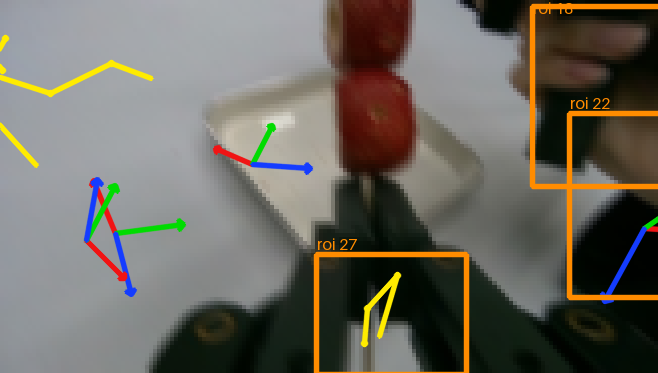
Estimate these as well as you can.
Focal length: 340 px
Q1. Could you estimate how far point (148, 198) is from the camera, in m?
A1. 0.190

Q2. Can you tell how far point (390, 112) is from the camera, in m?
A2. 0.076

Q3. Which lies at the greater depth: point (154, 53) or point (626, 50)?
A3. point (154, 53)

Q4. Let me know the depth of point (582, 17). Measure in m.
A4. 0.159

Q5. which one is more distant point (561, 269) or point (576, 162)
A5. point (561, 269)

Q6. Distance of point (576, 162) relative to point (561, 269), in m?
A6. 0.079

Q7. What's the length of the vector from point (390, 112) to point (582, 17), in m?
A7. 0.149

